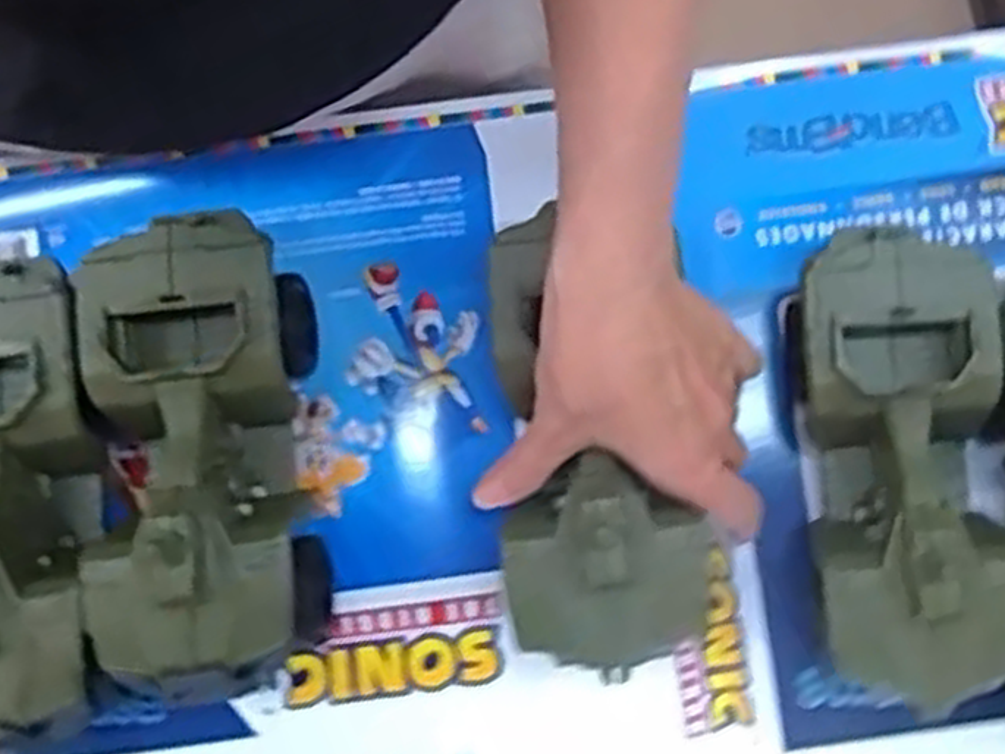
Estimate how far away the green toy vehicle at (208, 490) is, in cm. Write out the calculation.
Edges: (190, 214), (205, 700)
Actual span ≈ 20.1 cm
Span in pixels = √((205 − 190)² + (700 − 214)²) = 486 px
Focal length ≈ 1130 px
Depth = focal length × actual span ÷ span in pixels = 1130 × 20.1 ÷ 486 = 46.7 cm
